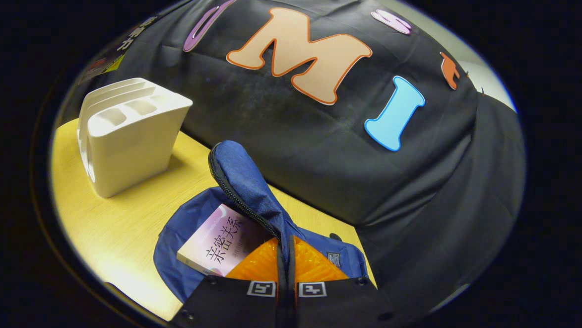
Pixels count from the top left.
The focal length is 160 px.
From the look of it, pixel (181, 269) is 118 mm from the camera.
From the look of it, pixel (345, 74) is 392 mm from the camera.
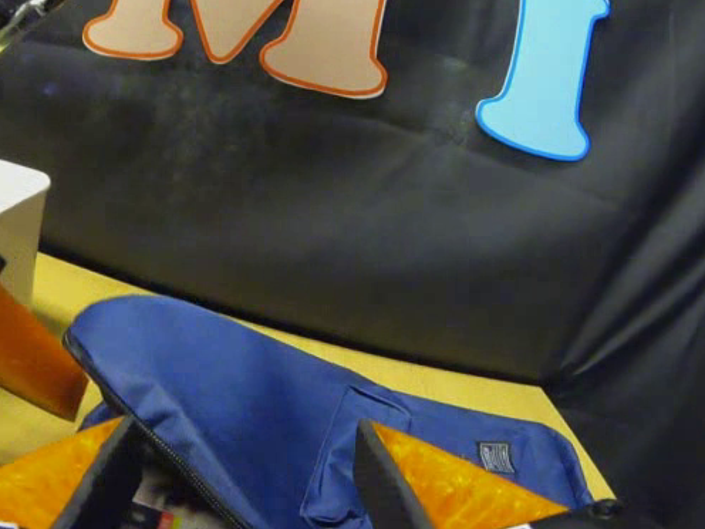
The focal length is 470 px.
From the look of it, pixel (438, 218) is 570 mm from the camera.
From the look of it, pixel (390, 83) is 500 mm from the camera.
